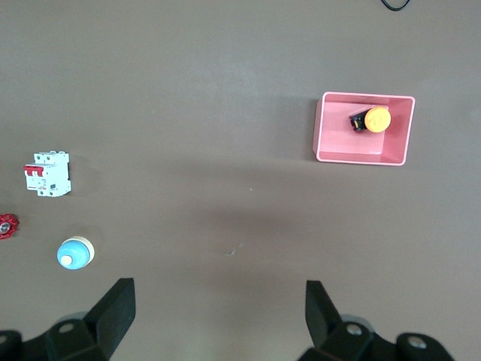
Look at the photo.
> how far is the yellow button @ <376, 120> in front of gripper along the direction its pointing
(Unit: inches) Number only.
11.6
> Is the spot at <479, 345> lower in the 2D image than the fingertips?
yes
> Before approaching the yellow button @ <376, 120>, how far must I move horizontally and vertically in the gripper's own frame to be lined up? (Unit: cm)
right: 22.0, up: 12.0
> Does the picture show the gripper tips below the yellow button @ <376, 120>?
yes
